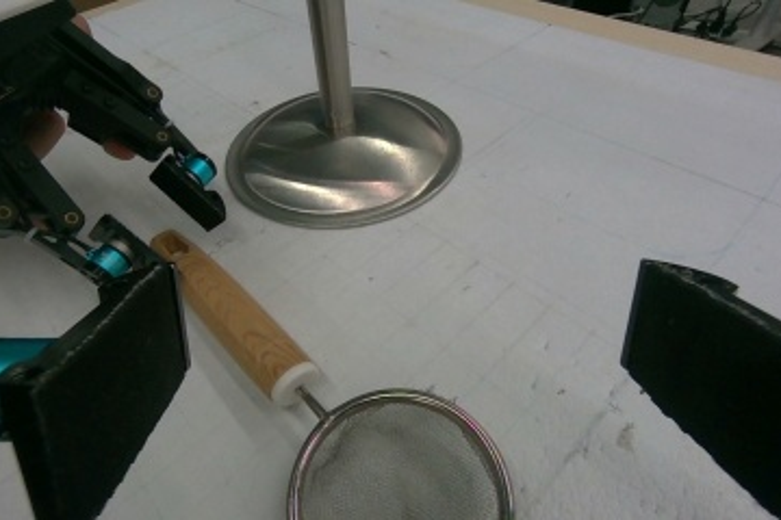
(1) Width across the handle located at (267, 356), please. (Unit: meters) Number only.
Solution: 0.020
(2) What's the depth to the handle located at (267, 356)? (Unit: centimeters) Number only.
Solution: 17.7
